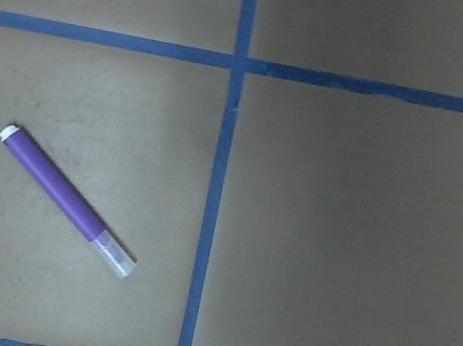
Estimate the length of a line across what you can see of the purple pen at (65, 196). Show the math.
Real size ≈ 13.5 cm
Endpoints: (6, 127), (130, 272)
Size in the image = √((130 - 6)² + (272 - 127)²) = 191 px
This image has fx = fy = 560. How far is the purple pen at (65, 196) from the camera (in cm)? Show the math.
Depth = focal length · real size / size in the image = 560 · 13.5 / 191 = 39.6 cm
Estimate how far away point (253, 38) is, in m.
0.386
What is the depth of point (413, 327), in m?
0.430
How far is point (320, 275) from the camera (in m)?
0.421
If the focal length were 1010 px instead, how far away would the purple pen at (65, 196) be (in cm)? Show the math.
Depth = focal length · real size / size in the image = 1010 · 13.5 / 191 = 71.4 cm
